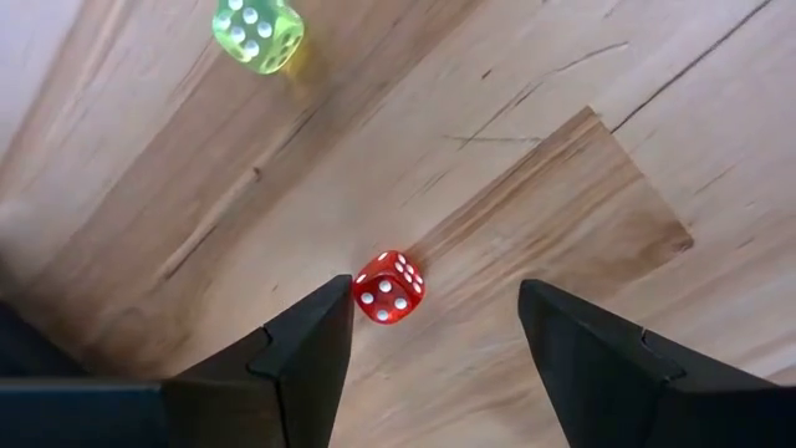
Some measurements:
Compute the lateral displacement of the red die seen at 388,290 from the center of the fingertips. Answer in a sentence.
Centering the tool tip on the red die seen at 388,290 calls for a sideways translation of 1.3 centimeters left.
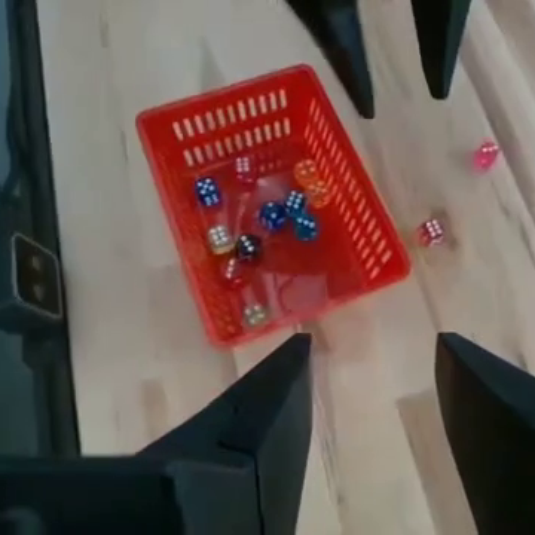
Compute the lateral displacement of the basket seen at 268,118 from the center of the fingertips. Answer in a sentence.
Centering the tool tip on the basket seen at 268,118 calls for a sideways translation of 5.7 centimeters left.
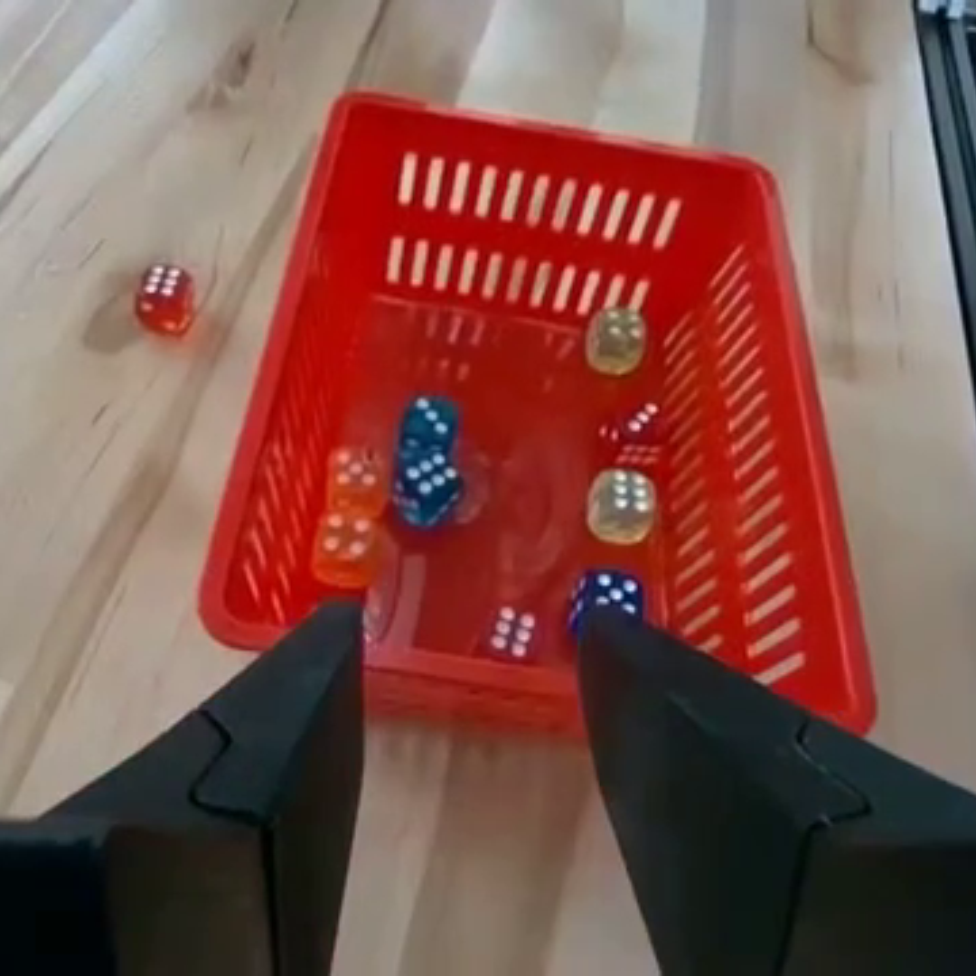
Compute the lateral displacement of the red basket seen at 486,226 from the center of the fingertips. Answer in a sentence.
Centering the tool tip on the red basket seen at 486,226 calls for a sideways translation of 1.7 centimeters right.
